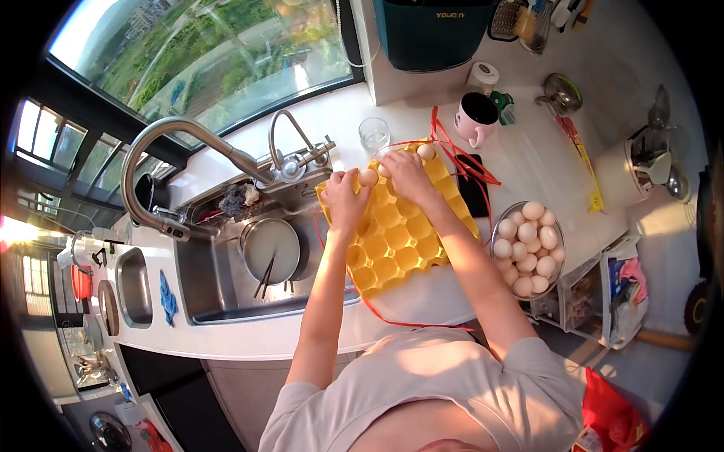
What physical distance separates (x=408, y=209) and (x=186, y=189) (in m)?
0.76

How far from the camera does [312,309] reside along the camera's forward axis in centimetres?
38.1

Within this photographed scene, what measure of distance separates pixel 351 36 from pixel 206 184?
2.284 ft

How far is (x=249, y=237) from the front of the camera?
0.73 meters

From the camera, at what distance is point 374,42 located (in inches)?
14.02

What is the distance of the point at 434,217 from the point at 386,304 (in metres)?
0.23

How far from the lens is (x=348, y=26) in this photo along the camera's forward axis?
38.2cm

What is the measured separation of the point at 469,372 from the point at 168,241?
91.4cm

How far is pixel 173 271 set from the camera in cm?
58.4

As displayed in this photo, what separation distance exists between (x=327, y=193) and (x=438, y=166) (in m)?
0.26

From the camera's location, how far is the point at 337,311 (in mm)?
401

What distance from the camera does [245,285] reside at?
2.571 feet

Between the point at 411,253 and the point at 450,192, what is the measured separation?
16.2 centimetres

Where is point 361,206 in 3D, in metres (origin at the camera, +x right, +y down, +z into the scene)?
(-0.003, -0.036, 0.444)

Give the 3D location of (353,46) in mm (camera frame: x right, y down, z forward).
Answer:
(-22, -436, 442)

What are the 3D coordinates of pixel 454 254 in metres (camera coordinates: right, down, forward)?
(0.158, 0.051, 0.377)

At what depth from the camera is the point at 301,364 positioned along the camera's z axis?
12.05 inches

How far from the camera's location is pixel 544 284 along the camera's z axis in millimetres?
382
